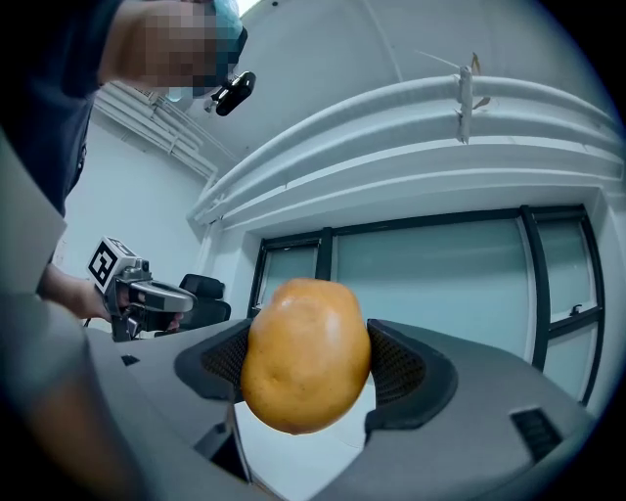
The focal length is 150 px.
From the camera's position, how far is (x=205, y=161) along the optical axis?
181.3 cm

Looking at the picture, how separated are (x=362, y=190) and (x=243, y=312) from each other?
178.5 cm

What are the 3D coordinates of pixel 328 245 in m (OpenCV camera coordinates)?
(0.141, -0.035, 1.349)

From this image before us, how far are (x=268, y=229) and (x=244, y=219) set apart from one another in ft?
1.708

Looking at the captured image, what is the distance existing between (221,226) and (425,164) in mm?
2583

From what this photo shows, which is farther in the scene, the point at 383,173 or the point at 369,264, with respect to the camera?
the point at 369,264

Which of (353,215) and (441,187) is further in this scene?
(353,215)

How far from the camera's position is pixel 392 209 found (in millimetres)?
1001

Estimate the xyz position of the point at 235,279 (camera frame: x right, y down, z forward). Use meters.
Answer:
(-0.893, 0.351, 1.571)

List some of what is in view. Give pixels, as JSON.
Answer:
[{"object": "orange", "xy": [306, 357]}]

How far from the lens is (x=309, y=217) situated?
1.277 m

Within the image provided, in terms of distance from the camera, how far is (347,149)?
80.9 cm

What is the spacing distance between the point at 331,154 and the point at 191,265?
7.896 ft

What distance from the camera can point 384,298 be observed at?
104.2 cm

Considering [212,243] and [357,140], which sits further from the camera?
[212,243]

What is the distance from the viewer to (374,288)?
3.653 feet

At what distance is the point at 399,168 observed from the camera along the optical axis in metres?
0.883

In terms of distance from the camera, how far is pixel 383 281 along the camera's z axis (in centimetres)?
108.9
